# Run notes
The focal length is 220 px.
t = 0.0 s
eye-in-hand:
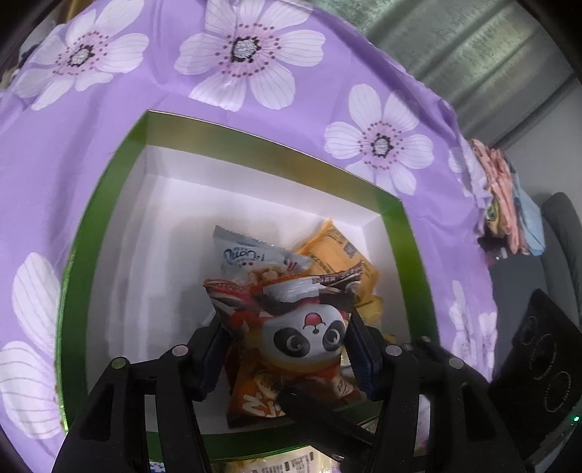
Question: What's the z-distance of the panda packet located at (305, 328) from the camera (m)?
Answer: 0.086

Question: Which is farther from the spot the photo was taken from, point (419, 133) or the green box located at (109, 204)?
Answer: point (419, 133)

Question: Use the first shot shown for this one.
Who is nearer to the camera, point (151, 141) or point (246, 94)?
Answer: point (151, 141)

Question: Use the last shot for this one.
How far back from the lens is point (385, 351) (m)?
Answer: 0.075

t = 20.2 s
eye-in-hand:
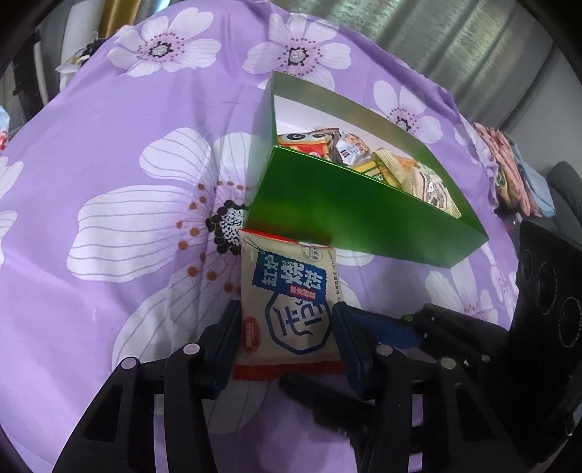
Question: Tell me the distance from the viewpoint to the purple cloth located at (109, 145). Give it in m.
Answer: 0.135

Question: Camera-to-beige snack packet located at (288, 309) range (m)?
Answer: 0.116

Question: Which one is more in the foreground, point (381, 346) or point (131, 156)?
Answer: point (381, 346)

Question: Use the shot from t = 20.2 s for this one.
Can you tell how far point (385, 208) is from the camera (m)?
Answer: 0.136

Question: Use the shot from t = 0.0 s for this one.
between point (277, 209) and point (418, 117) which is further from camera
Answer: point (418, 117)

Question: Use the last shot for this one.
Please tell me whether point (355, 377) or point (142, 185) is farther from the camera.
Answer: point (142, 185)

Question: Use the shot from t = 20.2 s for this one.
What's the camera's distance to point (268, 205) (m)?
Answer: 0.129

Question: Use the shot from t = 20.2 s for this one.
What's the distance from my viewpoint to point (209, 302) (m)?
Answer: 0.113

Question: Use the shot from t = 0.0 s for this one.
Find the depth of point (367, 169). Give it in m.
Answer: 0.364

